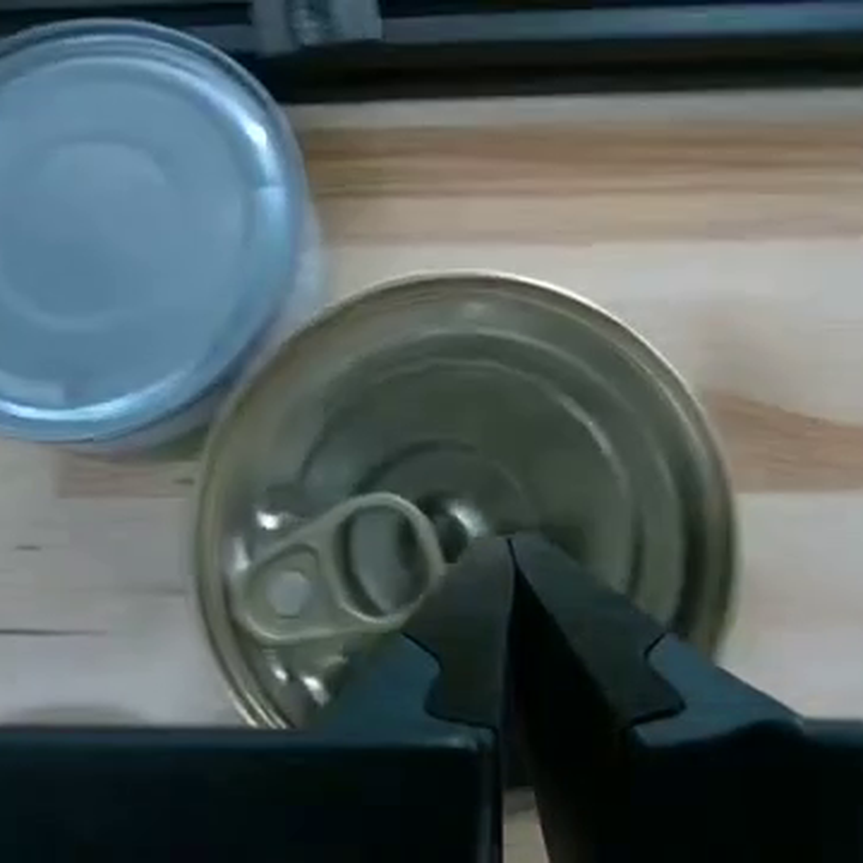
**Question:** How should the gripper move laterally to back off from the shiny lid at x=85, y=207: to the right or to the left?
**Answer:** right

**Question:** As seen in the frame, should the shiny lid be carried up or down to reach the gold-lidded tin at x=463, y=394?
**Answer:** down

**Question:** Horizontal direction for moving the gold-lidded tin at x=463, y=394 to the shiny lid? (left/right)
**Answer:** left

